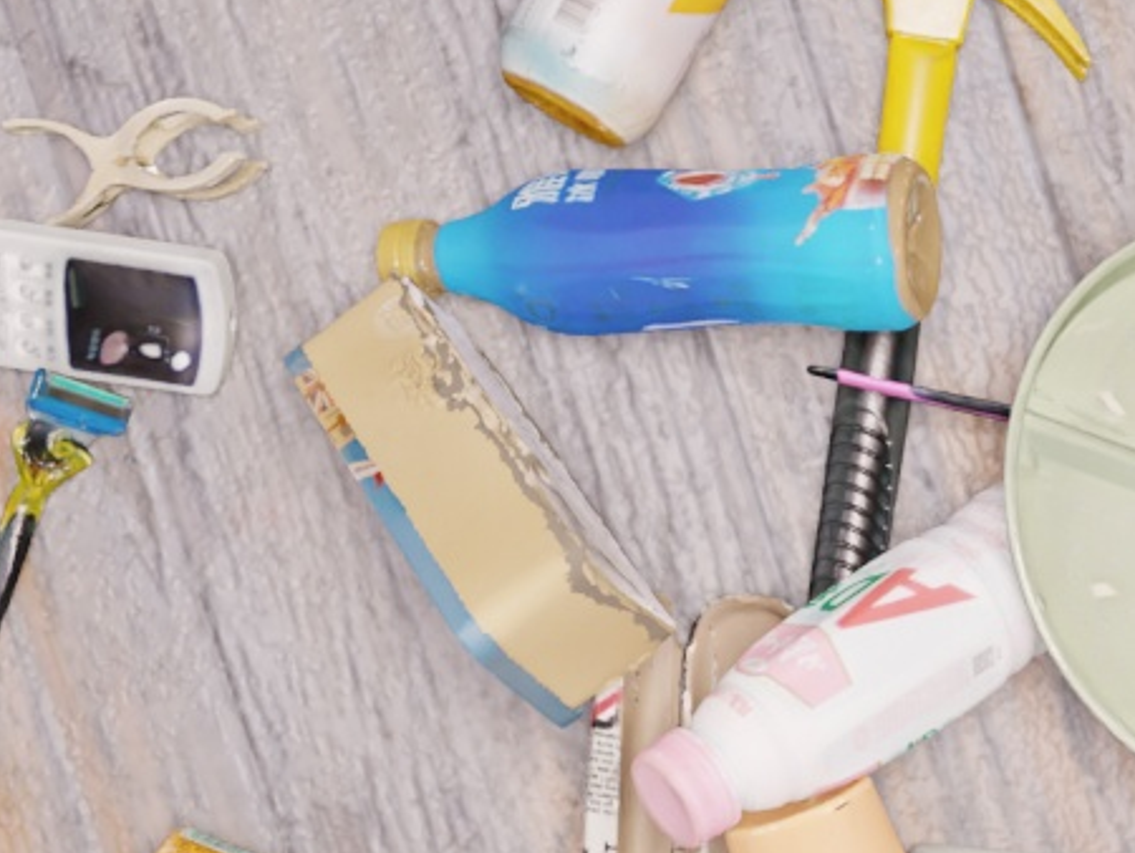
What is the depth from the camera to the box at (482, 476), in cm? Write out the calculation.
Edge pixels: (340, 313), (607, 685)
Real size across the line of sight: about 16.9 cm
Apparent size = sqrt((607 - 340)^2 + (685 - 313)^2) = 458 px
Focal length: about 2310 px
Depth = focal length * real size / apparent size = 2310 * 16.9 / 458 = 85.2 cm
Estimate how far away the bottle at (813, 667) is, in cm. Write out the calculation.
Edge pixels: (645, 811), (1017, 573)
Real size across the line of sight: about 16.5 cm
Apparent size = sqrt((1017 - 645)^2 + (811 - 573)^2) = 442 px
Depth = focal length * real size / apparent size = 2310 * 16.5 / 442 = 86.2 cm
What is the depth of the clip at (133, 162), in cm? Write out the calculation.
Edge pixels: (2, 125), (265, 167)
Real size across the line of sight: about 10.5 cm
Apparent size = sqrt((265 - 2)^2 + (167 - 125)^2) = 266 px
Depth = focal length * real size / apparent size = 2310 * 10.5 / 266 = 91.2 cm
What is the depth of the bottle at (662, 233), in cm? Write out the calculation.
Edge pixels: (378, 251), (943, 244)
Real size across the line of sight: about 21.5 cm
Apparent size = sqrt((943 - 378)^2 + (251 - 244)^2) = 565 px
Depth = focal length * real size / apparent size = 2310 * 21.5 / 565 = 87.9 cm
